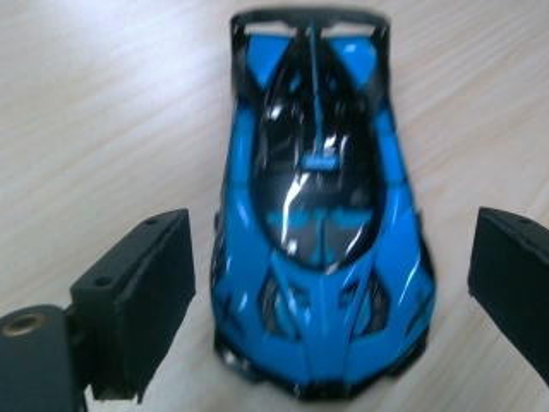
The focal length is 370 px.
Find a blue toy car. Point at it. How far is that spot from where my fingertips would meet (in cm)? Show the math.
Where the fingertips would meet: pixel (327, 231), depth: about 11.4 cm
Blue toy car: pixel (323, 275), depth: about 11.1 cm
Forward = object depth - fingertip depth = 11.1 - 11.4 = -0.3 cm
Right of the fingertips: about -0.1 cm
Down from the fingertips: about 1.3 cm
Straight-line distance = sqrt(forward^2 + right^2 + down^2) = sqrt((-0.3)^2 + (-0.1)^2 + 1.3^2) = 1.3 cm
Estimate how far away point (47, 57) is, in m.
0.191
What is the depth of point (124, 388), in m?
0.066
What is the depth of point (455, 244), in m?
0.144
